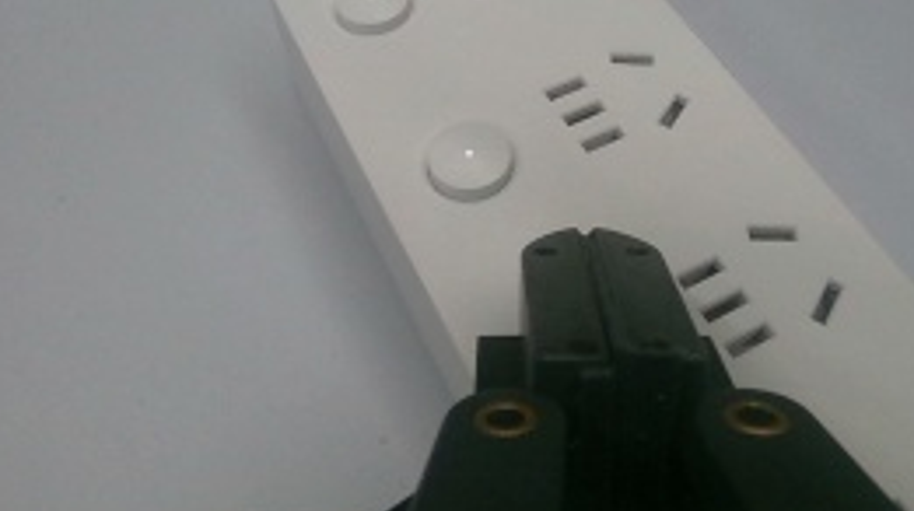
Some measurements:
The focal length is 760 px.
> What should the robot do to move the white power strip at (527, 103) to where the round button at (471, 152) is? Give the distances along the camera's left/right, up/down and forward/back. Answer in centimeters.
left by 1.0 cm, down by 1.0 cm, back by 0.7 cm
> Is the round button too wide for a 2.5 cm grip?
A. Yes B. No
B.
